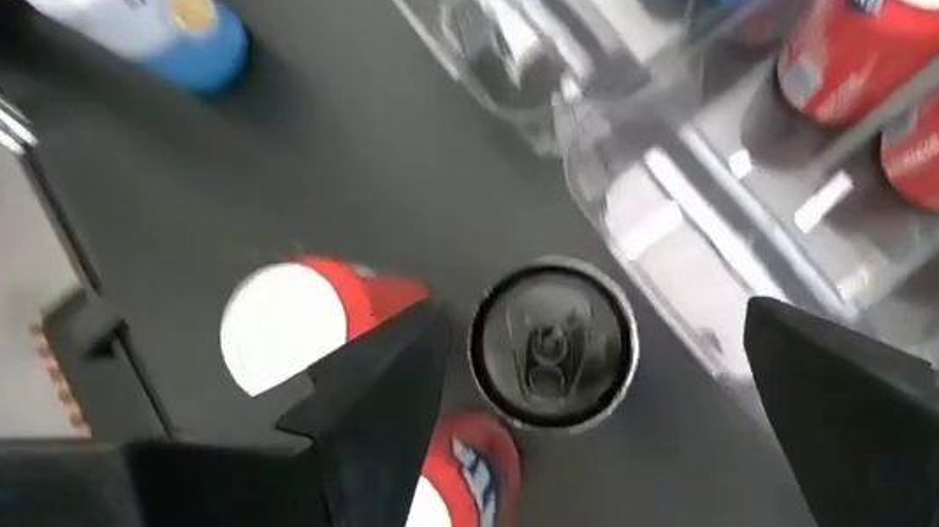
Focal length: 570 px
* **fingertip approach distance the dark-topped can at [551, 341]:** 6.6 cm.
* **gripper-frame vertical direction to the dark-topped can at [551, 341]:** Down.
